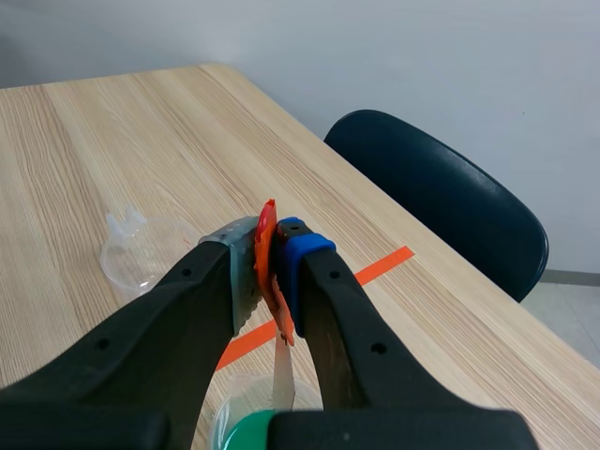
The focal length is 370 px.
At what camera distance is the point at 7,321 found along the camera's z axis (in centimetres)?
37.2

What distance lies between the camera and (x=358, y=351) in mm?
63

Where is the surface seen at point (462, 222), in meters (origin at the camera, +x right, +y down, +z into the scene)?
(0.247, -0.001, 0.577)

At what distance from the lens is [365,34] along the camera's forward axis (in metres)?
0.831

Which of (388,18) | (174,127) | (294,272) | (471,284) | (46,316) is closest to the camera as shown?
(294,272)

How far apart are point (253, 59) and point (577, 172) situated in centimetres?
102.6

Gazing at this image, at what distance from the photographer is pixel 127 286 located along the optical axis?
1.232 feet

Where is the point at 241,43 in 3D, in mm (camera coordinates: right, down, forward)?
(-148, -413, 838)

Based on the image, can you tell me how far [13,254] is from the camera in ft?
1.402

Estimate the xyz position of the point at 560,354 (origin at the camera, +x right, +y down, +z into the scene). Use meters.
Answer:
(0.317, 0.165, 0.452)

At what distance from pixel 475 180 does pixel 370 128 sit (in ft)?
0.671

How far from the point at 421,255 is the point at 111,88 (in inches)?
26.11

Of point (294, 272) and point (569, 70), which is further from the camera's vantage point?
point (569, 70)

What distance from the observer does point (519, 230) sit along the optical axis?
52.6 centimetres

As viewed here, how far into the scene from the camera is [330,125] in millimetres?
992

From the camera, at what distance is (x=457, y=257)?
541mm

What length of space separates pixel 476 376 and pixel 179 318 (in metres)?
0.433

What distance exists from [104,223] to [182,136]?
229mm

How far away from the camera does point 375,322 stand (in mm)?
70

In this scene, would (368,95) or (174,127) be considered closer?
(174,127)

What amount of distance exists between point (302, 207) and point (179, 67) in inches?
20.01

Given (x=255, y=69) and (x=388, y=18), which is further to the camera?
(x=255, y=69)

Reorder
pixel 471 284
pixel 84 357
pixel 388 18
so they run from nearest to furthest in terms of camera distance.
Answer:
pixel 84 357
pixel 471 284
pixel 388 18
